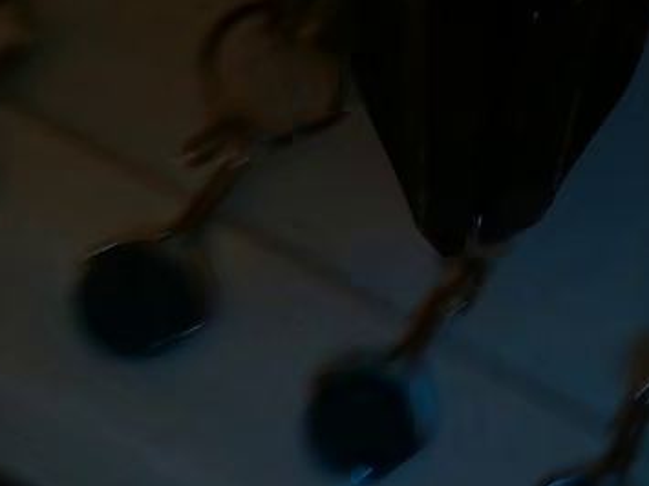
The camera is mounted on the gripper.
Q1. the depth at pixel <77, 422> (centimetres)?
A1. It's 12.1 cm away.

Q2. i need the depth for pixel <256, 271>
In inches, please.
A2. Around 5.0 in.

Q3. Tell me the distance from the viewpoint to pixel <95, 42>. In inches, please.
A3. Estimated at 5.2 in.

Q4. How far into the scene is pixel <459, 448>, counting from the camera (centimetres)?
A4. About 11.9 cm from the camera.

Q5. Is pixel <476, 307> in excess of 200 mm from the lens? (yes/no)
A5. no

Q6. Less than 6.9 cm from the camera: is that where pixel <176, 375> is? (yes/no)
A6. no

